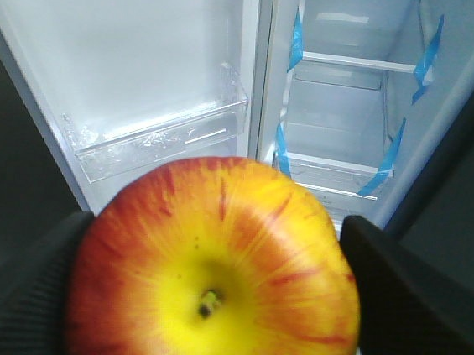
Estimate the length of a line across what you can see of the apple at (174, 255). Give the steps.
Real size ≈ 6.1 cm
Edge pixels: (76, 255), (343, 255)
Size in the image = 343 - 76 = 267 px
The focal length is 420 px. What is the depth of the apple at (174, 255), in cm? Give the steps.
Distance = focal length * real size / size in the image = 420 * 6.1 / 267 = 9.6 cm
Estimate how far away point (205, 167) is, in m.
0.102
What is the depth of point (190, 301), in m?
0.091
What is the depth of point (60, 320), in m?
0.094
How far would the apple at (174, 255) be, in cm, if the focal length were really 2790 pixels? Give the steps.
Distance = focal length * real size / size in the image = 2790 * 6.1 / 267 = 63.7 cm
